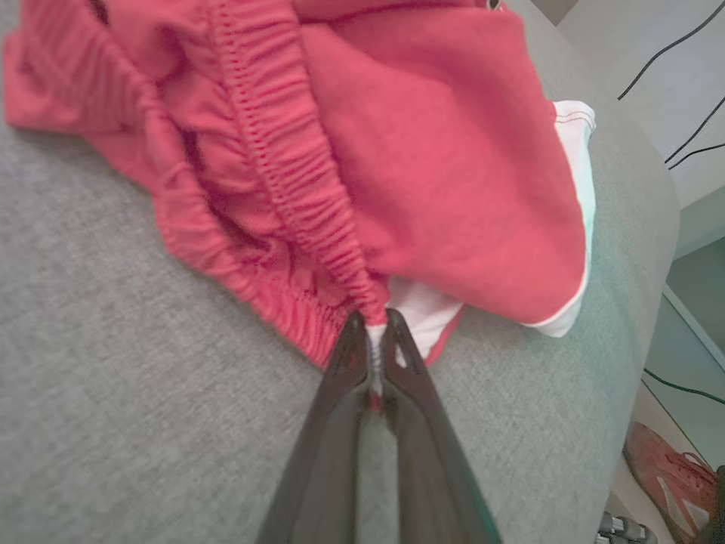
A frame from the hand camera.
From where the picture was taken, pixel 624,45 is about 30 in away.
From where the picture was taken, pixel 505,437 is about 5 in away.
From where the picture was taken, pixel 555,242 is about 5 in away.
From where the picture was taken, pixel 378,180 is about 4 in away.
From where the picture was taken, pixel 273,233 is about 4 in away.
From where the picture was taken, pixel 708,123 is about 29 in away.
